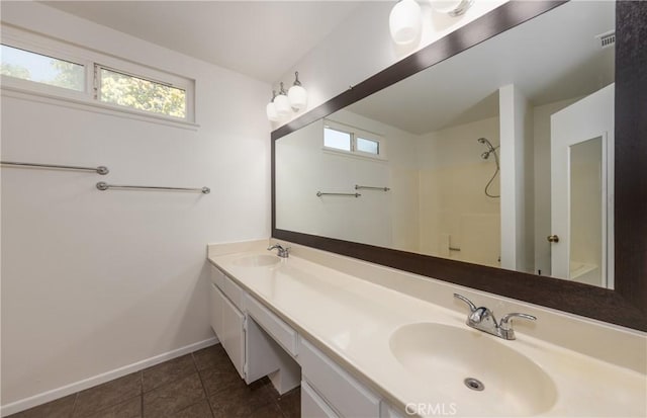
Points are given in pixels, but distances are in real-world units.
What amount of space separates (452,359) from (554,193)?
0.68 m

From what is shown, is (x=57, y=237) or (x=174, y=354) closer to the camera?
(x=57, y=237)

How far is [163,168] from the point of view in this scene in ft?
5.99

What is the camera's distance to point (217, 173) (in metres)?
2.07

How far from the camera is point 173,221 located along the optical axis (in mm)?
1876

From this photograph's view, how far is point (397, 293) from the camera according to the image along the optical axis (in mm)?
1188

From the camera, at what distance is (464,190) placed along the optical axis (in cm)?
103

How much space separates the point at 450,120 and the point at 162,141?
6.51ft

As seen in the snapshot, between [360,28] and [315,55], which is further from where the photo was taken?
[315,55]

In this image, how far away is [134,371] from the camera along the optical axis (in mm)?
1718

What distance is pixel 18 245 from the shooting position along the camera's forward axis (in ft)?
4.56

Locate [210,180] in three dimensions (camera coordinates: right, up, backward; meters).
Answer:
(-0.97, 0.24, -2.03)

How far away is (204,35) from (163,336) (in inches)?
90.6

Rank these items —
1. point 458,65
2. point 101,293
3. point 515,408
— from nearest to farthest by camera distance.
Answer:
point 515,408 → point 458,65 → point 101,293

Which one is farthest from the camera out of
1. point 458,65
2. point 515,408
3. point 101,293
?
point 101,293

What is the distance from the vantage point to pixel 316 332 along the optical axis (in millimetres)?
831

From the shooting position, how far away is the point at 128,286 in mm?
1710

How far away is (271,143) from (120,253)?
150cm

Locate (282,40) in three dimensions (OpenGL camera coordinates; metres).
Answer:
(-0.31, 1.26, -1.76)

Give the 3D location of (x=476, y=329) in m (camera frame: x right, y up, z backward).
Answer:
(0.54, -0.43, -0.83)

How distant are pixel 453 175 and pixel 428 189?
14 cm

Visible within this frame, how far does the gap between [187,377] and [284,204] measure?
1.47 metres
